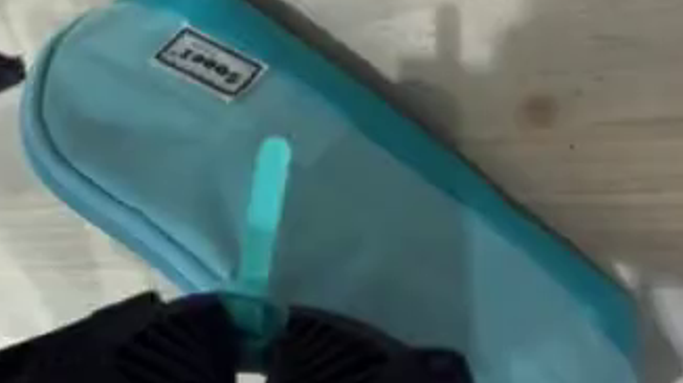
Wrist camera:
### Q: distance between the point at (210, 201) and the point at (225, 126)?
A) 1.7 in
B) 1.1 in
B

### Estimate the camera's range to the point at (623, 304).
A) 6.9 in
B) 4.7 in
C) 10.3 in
C

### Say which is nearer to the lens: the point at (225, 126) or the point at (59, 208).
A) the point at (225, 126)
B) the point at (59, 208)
A

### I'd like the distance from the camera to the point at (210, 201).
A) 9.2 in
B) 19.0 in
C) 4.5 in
A

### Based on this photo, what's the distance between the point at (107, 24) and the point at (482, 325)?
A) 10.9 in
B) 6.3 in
B

